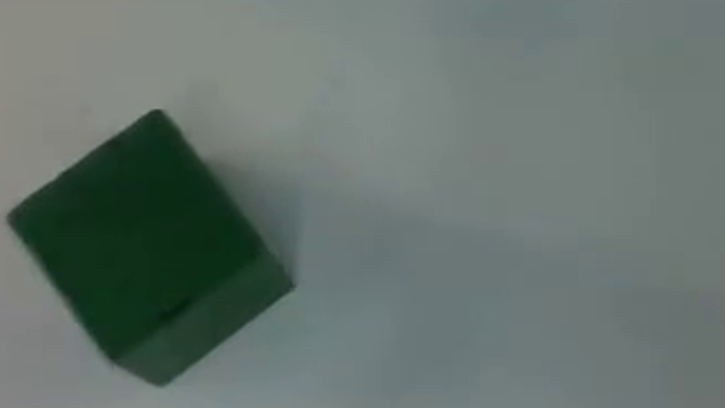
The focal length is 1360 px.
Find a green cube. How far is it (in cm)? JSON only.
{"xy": [161, 268], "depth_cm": 34.1}
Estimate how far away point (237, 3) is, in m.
0.415
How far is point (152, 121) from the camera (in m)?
0.352
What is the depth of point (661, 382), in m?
0.380
